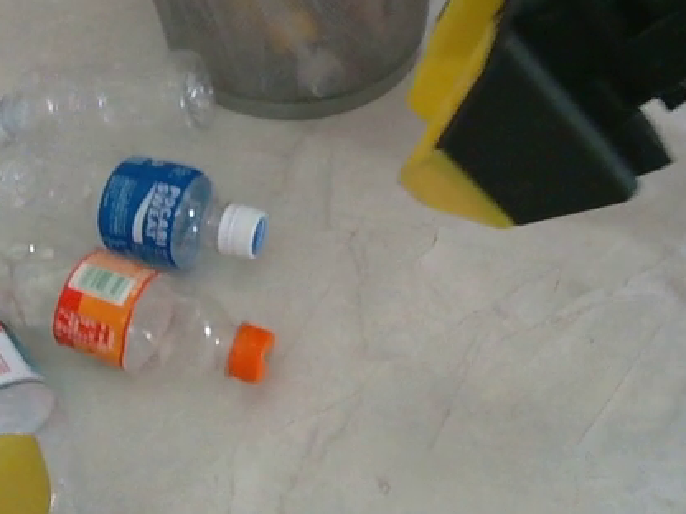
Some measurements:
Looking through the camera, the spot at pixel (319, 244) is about 43 centimeters away.
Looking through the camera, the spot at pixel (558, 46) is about 16 centimeters away.
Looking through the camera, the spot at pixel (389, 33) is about 45 centimeters away.
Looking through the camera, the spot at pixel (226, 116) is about 49 centimeters away.
